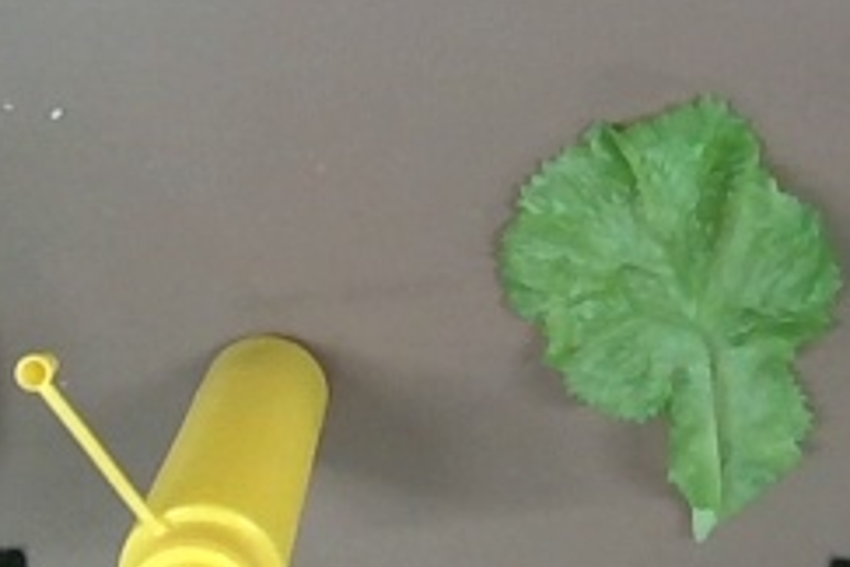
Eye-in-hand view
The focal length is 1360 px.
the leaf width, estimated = 0.112 metres
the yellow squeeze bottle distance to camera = 0.377 metres
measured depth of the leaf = 0.504 metres
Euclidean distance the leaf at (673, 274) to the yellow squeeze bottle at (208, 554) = 0.201 metres
